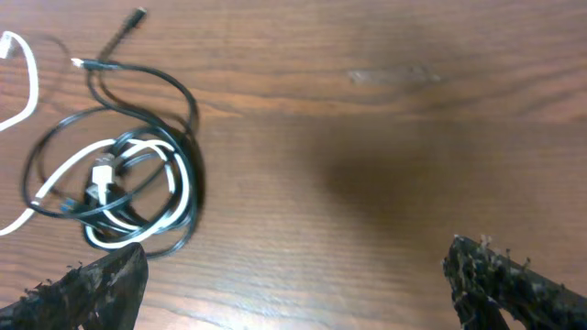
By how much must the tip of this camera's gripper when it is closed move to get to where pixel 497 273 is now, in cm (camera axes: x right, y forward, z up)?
(4.9, -2.5, 0.9)

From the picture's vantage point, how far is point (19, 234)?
0.27 meters

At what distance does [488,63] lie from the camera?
0.878ft

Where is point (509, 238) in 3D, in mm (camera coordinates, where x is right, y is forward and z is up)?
(165, 223, -57)

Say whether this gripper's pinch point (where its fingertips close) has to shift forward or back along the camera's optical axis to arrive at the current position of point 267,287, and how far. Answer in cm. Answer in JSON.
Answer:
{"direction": "forward", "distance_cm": 13.7}

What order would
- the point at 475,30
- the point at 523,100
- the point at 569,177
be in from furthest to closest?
the point at 475,30
the point at 523,100
the point at 569,177

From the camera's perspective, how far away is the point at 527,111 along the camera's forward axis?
25.0 centimetres

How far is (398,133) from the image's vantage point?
257 millimetres

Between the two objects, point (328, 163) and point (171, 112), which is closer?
point (328, 163)

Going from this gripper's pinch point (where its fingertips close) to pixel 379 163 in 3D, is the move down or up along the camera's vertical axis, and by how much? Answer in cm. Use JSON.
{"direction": "up", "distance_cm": 3.5}

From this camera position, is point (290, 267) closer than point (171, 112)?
Yes

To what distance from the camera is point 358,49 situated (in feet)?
0.94

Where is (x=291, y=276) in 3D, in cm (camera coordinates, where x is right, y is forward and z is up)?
(0.0, 23.2, -8.8)

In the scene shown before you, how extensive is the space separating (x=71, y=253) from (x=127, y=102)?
0.15m

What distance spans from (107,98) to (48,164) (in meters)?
0.09

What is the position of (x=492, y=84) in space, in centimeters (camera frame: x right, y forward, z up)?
(17.9, 26.1, 7.0)

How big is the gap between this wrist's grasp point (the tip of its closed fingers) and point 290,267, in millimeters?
147

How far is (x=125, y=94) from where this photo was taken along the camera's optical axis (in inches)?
11.88

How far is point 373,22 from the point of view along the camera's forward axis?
0.29 meters

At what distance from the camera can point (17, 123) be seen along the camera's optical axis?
1.003ft

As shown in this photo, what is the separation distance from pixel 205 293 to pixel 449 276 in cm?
19.9

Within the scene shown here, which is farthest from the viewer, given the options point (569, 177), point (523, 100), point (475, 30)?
point (475, 30)

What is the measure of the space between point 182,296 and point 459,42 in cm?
33.3

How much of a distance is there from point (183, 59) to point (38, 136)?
0.17 m

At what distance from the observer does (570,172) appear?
23.2 centimetres

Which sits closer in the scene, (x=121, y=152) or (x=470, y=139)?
(x=470, y=139)

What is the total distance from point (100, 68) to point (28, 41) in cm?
11.0
